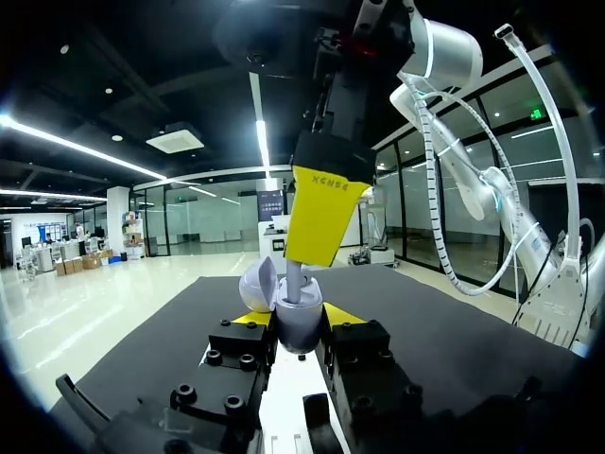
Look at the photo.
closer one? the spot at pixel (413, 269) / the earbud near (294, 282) The earbud near (294, 282).
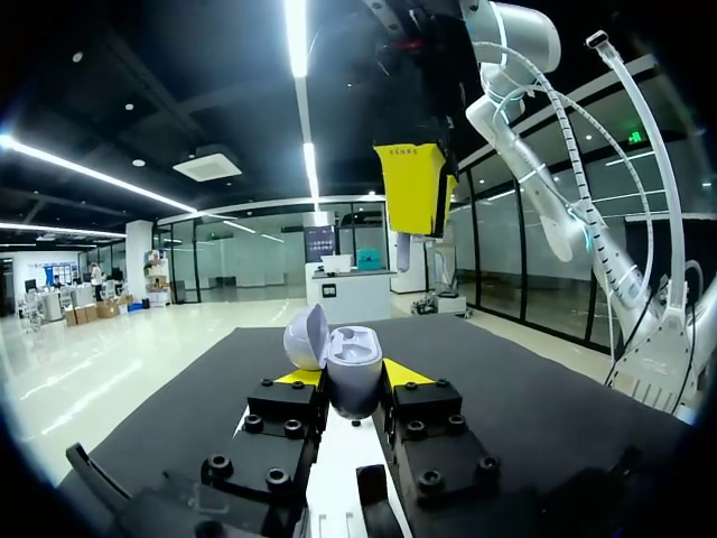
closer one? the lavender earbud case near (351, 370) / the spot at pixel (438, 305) The lavender earbud case near (351, 370).
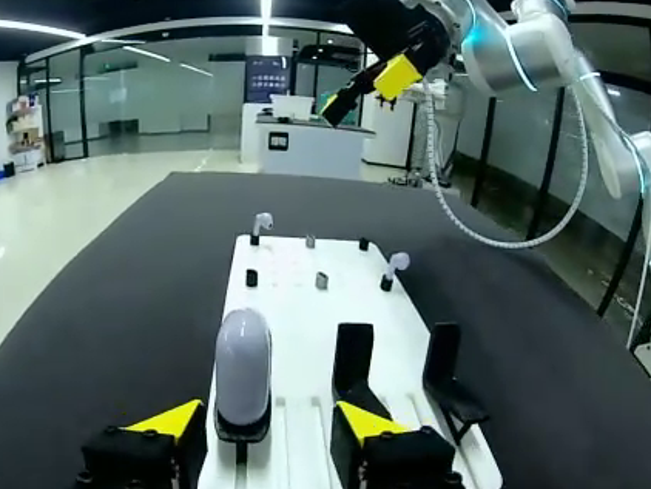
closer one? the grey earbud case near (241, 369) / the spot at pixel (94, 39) The grey earbud case near (241, 369).
